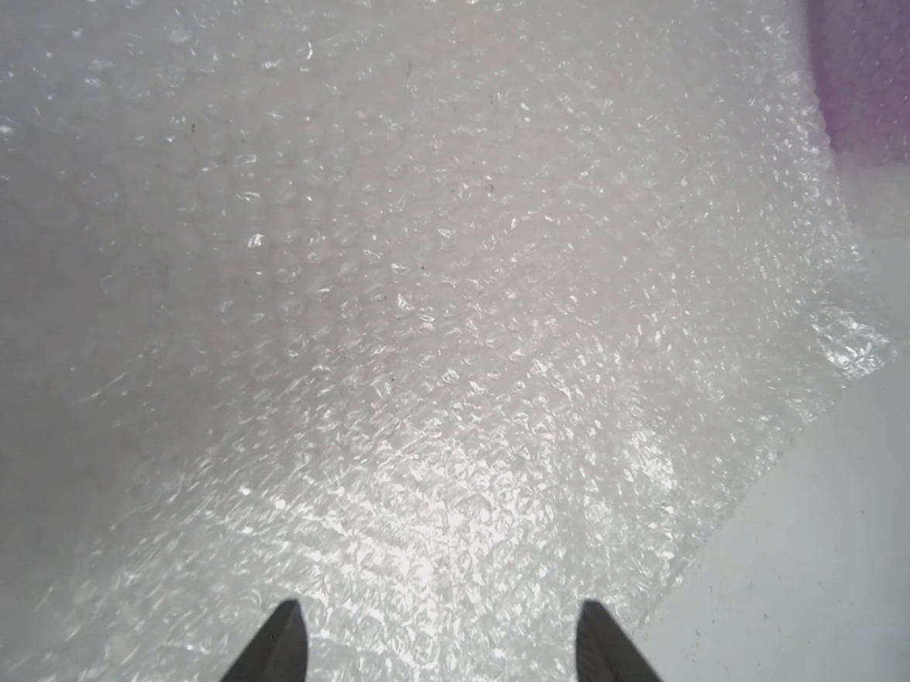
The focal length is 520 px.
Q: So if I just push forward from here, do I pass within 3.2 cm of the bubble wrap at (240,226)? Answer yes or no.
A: No
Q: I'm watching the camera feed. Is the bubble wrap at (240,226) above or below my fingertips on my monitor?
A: Above
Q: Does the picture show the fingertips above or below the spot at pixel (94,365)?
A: Below
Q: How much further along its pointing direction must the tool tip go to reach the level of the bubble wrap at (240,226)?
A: Roughly 8 cm
